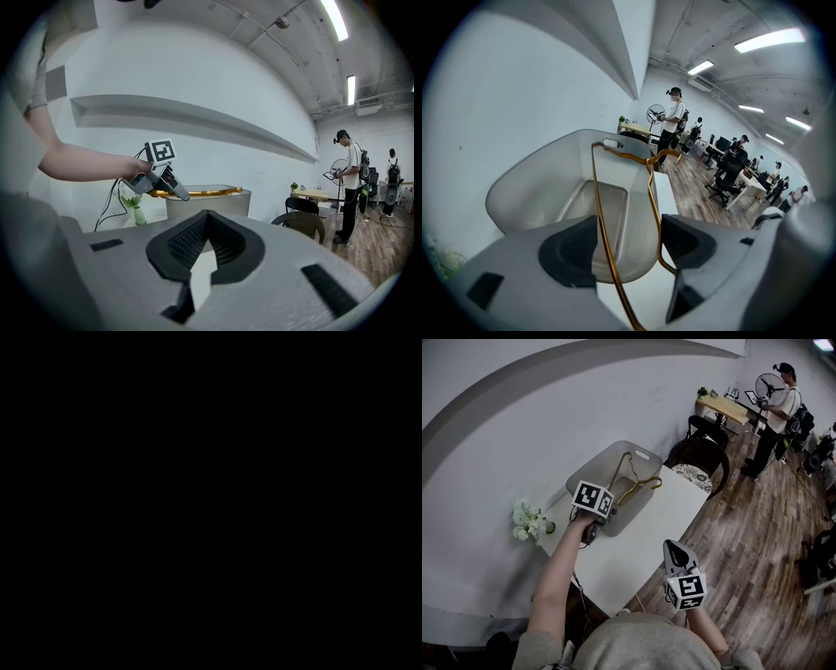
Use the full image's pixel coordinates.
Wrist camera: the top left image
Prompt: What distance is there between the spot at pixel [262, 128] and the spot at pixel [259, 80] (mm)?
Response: 731 millimetres.

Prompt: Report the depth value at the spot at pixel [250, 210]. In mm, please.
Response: 923 millimetres.

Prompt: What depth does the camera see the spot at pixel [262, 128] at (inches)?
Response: 31.7 inches.

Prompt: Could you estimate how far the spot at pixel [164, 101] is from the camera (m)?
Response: 0.503 metres.

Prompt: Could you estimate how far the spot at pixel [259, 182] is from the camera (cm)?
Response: 98.5 centimetres.

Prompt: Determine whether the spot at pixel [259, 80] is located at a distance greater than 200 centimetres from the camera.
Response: No.

